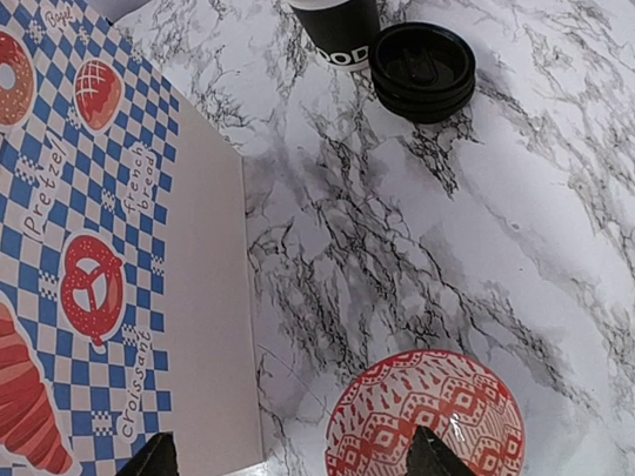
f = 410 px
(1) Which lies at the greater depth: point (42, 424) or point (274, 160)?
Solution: point (274, 160)
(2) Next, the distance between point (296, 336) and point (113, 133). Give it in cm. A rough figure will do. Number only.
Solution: 20
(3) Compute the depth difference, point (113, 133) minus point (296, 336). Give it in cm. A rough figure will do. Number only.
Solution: -10
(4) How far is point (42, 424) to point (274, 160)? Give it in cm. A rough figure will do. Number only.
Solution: 30
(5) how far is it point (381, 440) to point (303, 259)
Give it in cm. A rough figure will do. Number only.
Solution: 15
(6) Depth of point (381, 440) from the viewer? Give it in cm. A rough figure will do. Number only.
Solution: 25
